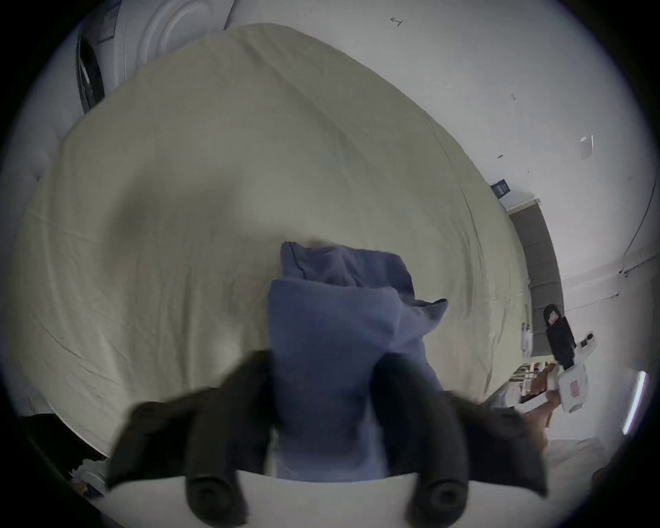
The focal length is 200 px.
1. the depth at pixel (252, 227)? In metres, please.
0.153 metres
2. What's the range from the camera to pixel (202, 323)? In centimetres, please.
11.7 centimetres
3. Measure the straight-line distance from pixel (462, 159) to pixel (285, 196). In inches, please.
35.4 inches
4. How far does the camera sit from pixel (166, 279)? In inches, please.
4.2 inches
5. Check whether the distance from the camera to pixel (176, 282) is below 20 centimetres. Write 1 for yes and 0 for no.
1
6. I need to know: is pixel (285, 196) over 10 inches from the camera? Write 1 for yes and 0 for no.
0
